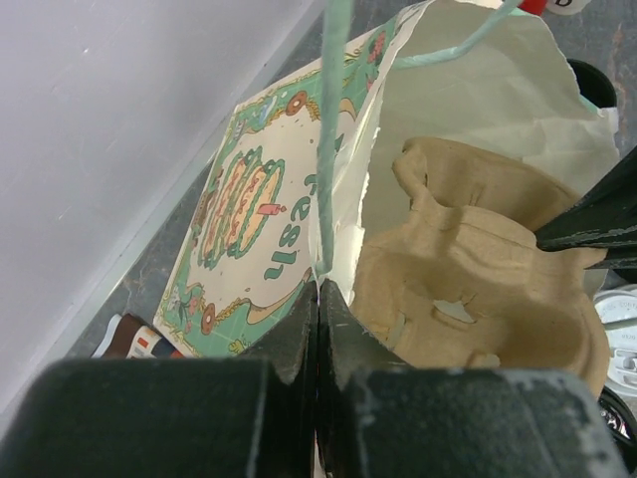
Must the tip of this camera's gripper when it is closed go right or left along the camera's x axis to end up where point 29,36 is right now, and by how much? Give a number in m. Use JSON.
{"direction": "left", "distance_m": 0.225}

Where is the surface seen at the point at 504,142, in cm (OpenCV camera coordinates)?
(10.8, -5.9, 23.3)

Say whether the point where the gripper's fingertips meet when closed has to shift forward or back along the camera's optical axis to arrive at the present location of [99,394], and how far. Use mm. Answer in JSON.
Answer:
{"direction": "back", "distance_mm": 118}

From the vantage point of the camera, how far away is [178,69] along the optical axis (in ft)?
1.445

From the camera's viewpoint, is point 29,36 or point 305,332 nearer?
point 305,332

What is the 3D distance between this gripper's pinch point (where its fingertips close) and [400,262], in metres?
0.045

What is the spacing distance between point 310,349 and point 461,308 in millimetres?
118

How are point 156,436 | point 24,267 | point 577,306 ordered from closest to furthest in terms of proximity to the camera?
point 156,436 → point 577,306 → point 24,267

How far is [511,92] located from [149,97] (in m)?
0.370

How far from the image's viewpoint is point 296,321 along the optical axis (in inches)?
4.07

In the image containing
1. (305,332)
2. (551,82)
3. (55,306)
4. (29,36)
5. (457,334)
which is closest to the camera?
(305,332)

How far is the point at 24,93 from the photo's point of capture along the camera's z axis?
0.313 meters

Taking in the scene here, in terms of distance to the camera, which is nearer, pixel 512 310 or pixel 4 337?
pixel 512 310

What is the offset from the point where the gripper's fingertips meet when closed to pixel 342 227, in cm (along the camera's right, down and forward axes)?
(0.9, -2.3, -0.4)

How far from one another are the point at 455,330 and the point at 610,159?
0.134 metres

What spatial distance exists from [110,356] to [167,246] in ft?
0.475

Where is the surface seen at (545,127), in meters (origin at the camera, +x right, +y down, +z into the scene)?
(0.129, -0.066, 0.225)

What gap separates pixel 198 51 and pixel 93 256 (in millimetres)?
277

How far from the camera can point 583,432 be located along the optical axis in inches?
1.17

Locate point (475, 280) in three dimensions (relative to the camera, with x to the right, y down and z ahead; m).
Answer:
(0.063, 0.017, 0.163)

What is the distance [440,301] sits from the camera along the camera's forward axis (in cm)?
18.5

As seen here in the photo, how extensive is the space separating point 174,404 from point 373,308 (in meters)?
0.154

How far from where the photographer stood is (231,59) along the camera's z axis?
20.07 inches

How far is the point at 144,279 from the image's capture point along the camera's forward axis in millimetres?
485

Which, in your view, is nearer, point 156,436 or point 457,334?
point 156,436

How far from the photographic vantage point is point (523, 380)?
3.2 centimetres

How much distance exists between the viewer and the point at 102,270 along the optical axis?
1.622 ft
